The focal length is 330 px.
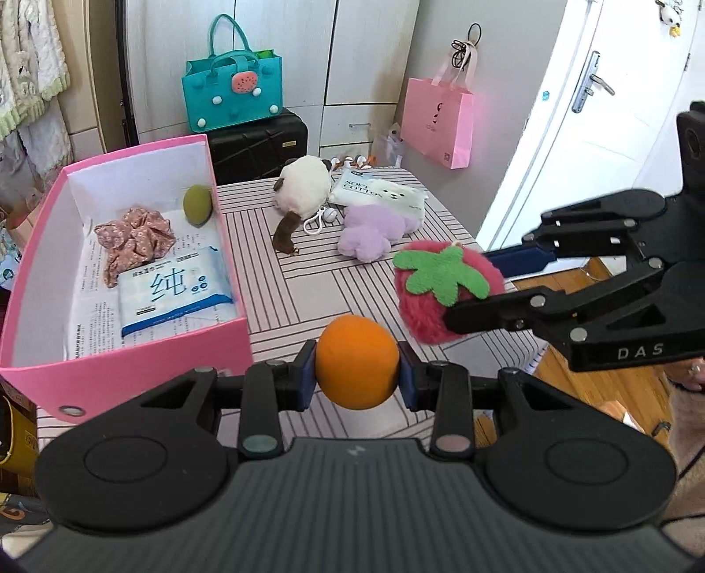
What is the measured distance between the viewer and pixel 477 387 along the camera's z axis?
0.097 m

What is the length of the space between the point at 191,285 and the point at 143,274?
0.212 feet

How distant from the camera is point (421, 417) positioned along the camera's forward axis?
0.895 feet

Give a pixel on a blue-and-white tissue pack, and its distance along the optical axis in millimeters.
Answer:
[174,295], 298 millimeters

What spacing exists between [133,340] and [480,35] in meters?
1.156

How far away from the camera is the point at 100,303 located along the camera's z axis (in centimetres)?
28.2

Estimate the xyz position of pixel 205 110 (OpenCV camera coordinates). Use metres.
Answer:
(-0.430, -0.464, 0.792)

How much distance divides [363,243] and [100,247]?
344 mm

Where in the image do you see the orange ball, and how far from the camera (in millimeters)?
[357,362], 128 millimeters

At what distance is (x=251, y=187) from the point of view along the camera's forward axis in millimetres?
470

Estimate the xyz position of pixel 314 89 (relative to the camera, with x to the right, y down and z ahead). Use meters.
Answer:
(-0.149, -0.677, 1.079)

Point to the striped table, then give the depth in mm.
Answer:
(308,282), 362 mm

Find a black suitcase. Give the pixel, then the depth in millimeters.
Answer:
[260,147], 922 millimeters

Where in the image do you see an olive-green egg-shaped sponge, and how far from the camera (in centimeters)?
[198, 204], 37.9 centimeters

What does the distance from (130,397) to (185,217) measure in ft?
0.881

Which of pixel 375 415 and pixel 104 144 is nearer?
pixel 375 415

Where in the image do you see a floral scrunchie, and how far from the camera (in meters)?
(134, 240), 0.307 meters

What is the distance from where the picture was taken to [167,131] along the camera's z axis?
92.1cm

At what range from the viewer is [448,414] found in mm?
74

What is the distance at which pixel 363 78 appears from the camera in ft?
3.698

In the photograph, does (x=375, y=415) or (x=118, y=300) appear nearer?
(x=375, y=415)

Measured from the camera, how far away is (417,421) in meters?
0.270
